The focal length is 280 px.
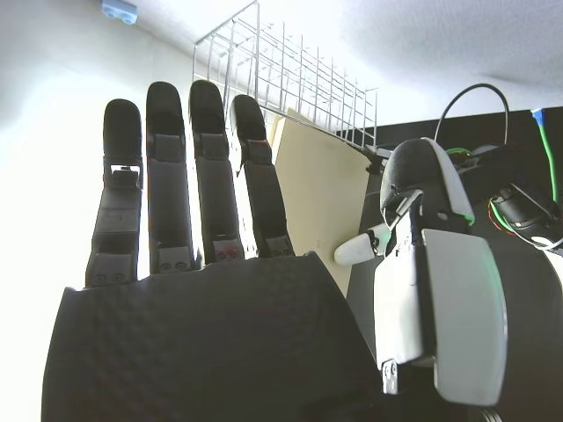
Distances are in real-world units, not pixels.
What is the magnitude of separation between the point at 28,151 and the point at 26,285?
12.3cm

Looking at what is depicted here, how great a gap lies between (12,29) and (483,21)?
0.43m

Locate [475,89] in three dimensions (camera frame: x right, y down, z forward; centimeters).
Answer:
(27.7, -19.8, 38.8)

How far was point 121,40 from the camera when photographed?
289mm

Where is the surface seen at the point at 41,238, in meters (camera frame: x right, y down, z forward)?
(-0.228, 0.011, 0.254)

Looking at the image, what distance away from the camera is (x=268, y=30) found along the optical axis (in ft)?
1.00

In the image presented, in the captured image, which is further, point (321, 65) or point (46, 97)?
point (321, 65)

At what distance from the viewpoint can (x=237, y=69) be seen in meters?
0.37

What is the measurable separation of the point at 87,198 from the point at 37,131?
7.3 cm

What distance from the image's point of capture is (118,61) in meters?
0.29

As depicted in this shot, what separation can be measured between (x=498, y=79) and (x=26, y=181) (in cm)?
55.3

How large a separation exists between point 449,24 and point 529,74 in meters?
0.16

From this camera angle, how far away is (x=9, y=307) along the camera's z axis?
239mm

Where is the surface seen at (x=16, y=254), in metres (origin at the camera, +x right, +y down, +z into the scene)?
(-0.240, 0.025, 0.240)

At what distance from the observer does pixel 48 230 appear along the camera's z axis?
10.14 inches

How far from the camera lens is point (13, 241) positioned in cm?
23.7

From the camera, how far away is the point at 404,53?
12.77 inches

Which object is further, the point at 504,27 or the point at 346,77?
the point at 346,77

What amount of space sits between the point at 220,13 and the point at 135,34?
101mm

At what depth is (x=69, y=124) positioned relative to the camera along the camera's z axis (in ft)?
0.86

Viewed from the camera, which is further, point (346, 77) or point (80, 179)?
point (346, 77)
